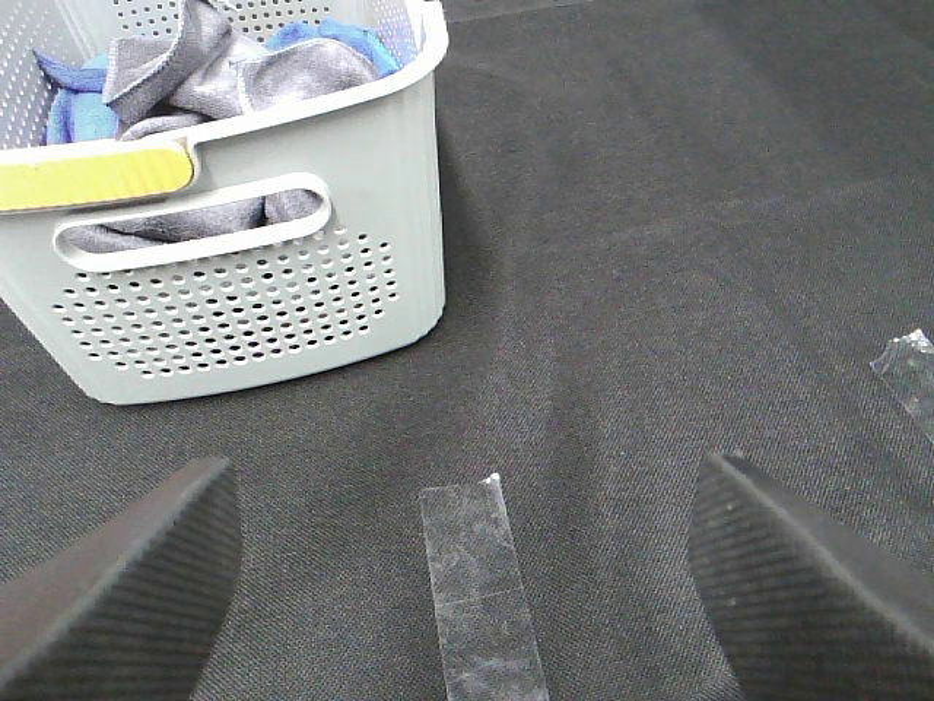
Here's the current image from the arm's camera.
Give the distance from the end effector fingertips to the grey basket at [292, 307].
I estimate 28.4 centimetres.
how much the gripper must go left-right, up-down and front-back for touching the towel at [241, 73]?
Estimate: 13.2 centimetres left, 5.5 centimetres up and 37.2 centimetres forward.
